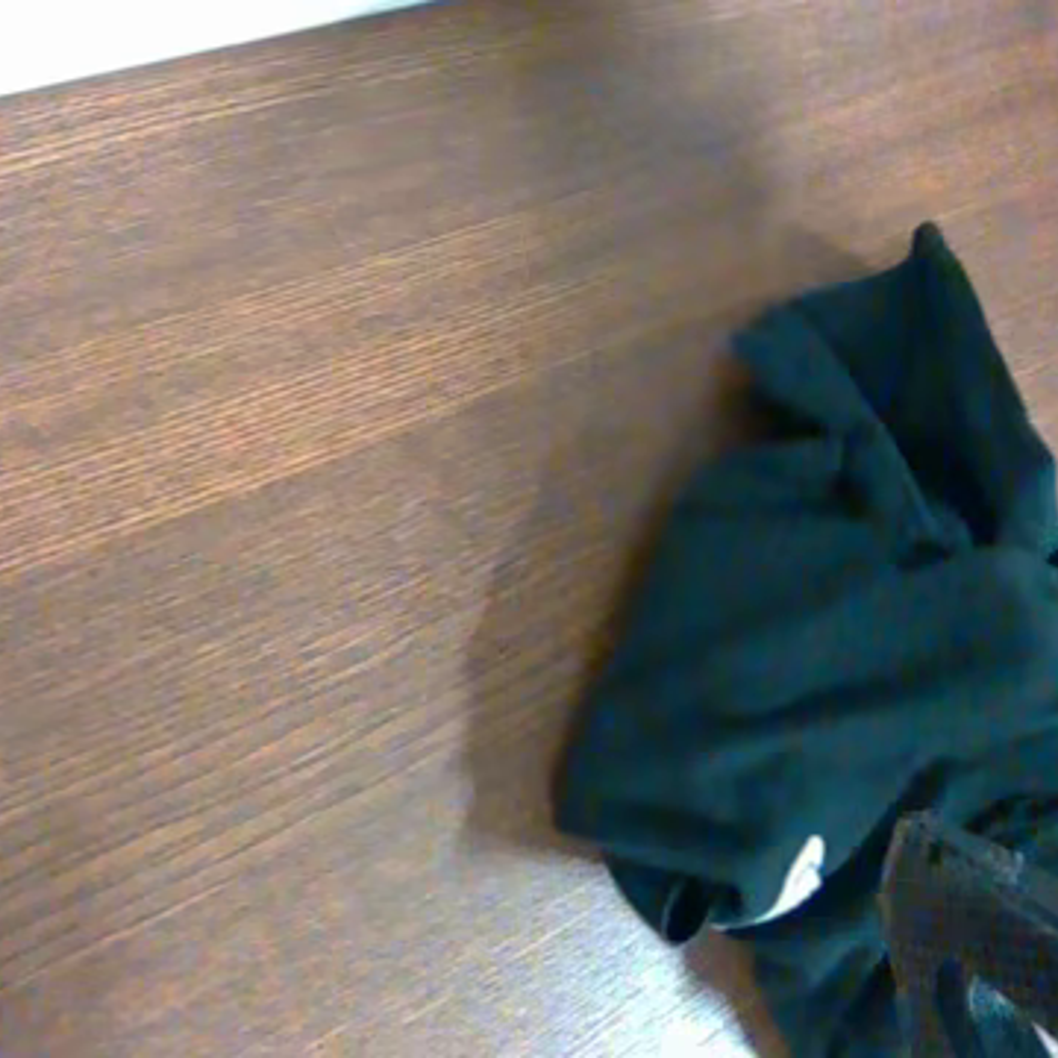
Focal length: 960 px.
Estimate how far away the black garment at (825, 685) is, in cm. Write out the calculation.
True span ≈ 19.2 cm
Edges: (617, 877), (1053, 475)
Span in pixels = sqrt((1053 - 617)^2 + (877 - 475)^2) = 593 px
Distance = focal length * true span / span in pixels = 960 * 19.2 / 593 = 31.1 cm
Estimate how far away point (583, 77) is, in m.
0.36
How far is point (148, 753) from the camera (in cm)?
27.6
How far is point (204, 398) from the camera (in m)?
0.30
